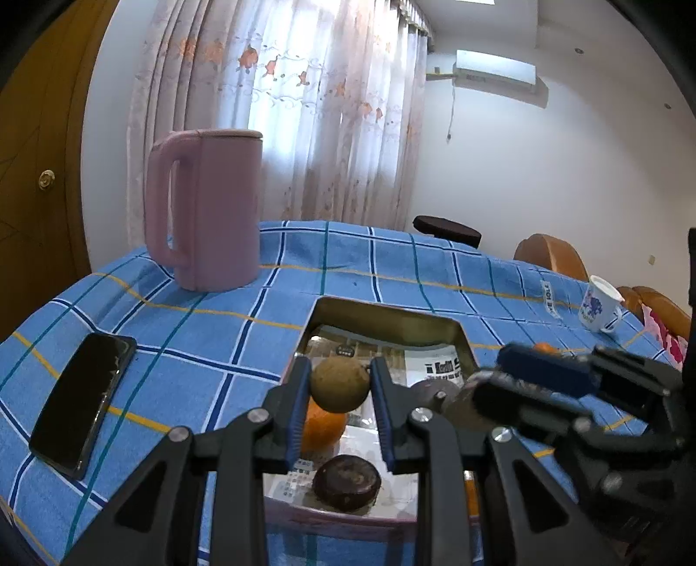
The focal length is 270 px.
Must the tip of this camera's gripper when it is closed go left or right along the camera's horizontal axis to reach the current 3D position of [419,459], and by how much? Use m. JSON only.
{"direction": "right", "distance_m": 0.023}

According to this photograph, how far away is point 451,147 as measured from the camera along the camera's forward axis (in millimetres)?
2133

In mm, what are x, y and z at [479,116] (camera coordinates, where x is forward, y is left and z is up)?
(1854, -1341, 1748)

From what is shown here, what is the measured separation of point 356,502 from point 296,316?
219 mm

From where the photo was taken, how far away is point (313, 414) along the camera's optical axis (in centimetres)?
15.1

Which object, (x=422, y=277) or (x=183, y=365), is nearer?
(x=183, y=365)

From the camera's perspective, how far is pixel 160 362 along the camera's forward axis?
7.91 inches

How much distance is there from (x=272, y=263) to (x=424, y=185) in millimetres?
2446

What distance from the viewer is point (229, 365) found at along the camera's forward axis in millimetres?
217

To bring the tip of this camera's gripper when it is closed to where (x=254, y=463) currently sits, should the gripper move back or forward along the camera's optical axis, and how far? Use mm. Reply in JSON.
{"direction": "back", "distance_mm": 71}

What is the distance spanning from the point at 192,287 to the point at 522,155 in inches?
108.19

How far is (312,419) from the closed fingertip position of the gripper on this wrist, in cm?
4.6

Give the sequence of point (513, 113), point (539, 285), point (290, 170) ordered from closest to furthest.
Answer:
point (539, 285)
point (290, 170)
point (513, 113)

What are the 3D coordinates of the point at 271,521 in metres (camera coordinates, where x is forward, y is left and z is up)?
(0.106, 0.038, -0.125)

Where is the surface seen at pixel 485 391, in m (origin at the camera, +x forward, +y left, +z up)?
(0.089, -0.057, -0.037)

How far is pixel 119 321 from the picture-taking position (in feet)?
0.747

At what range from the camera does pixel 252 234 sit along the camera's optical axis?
35.1cm

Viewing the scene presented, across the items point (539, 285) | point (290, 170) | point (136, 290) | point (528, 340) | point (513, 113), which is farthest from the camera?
point (513, 113)

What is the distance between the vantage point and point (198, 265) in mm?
309

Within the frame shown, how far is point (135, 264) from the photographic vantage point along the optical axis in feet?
0.998

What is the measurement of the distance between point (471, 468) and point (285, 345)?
217 mm

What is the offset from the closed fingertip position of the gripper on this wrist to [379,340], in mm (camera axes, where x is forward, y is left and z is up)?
(151, -43, -11)

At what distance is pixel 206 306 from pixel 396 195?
2216 millimetres

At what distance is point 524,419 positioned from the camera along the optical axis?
0.071 m

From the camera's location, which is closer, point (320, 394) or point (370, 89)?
point (320, 394)

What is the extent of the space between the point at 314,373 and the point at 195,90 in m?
1.019
